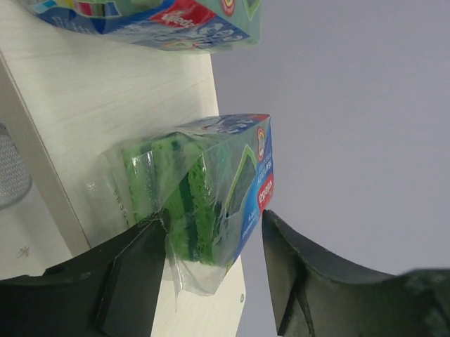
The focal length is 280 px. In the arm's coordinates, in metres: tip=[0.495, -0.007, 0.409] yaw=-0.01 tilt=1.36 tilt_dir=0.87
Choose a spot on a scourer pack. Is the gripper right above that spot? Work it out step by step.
Scourer pack: at (202, 173)
Going straight down, the gripper lands at: (214, 215)
Gap right in the picture ≈ -0.028 m
Gap up in the picture ≈ 0.023 m
Picture right, in the arm's axes = (cos(yaw), sin(yaw)) = (cos(-0.01), sin(-0.01)) = (1.000, -0.010)
Picture up, in the arm's axes = (-sin(yaw), cos(yaw)) = (0.010, 1.000)
Move = gap right × picture right + gap up × picture up = -0.028 × (1.000, -0.010) + 0.023 × (0.010, 1.000) = (-0.028, 0.023) m
New position = tip + move = (0.495, -0.007) + (-0.028, 0.023) = (0.467, 0.016) m
Distance to move = √((-0.028)² + 0.023²) = 0.036 m
Lined up (within 0.02 m)? 0.036 ≥ 0.02, so no
